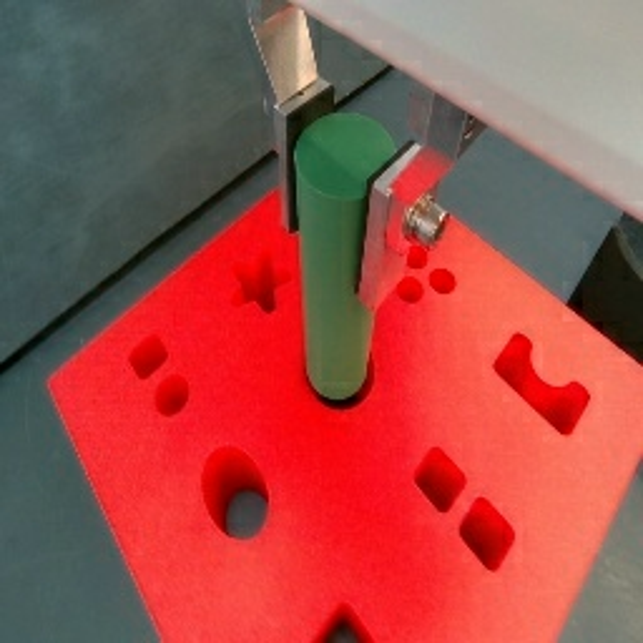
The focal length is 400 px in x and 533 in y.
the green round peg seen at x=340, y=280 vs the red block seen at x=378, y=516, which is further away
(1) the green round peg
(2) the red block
(2)
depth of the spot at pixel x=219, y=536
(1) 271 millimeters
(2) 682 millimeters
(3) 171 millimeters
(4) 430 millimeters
(3)
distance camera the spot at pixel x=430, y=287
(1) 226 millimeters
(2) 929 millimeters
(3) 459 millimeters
(1)
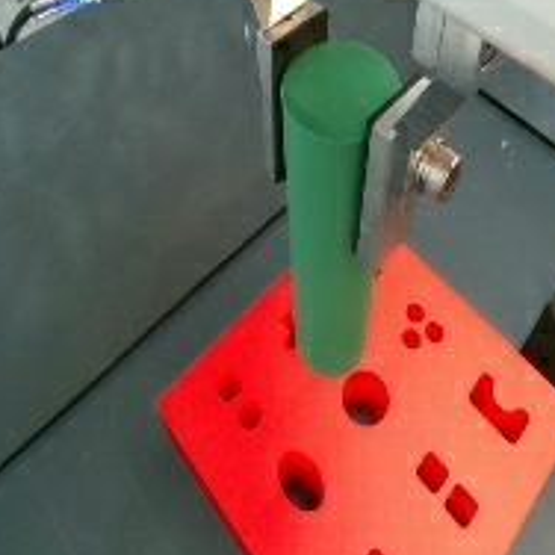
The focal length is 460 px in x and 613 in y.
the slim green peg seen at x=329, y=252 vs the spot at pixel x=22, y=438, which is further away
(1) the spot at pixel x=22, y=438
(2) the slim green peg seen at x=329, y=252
(1)
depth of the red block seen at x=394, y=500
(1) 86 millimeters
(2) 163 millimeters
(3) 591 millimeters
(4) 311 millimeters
(4)
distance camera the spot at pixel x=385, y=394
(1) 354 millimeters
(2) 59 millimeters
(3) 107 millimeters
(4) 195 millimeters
(1)
